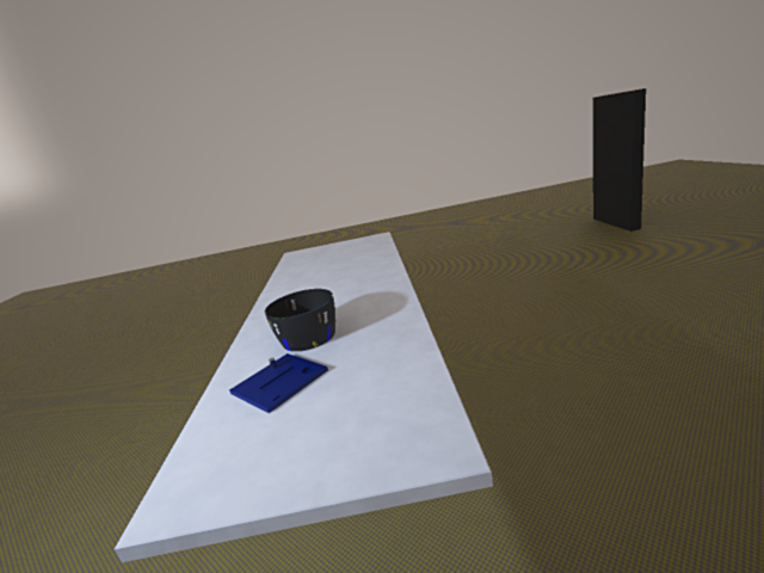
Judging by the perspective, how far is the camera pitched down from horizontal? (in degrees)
20 deg.
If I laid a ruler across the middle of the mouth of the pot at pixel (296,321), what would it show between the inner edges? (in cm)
16.7 cm.
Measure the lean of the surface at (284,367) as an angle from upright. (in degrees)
87 deg.
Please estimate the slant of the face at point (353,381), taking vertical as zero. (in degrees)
90 deg.
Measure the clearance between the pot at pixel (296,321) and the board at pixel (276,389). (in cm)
2.0 cm.
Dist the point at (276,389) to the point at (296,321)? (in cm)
17.2 cm.
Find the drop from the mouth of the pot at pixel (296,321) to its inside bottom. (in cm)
9.8 cm.
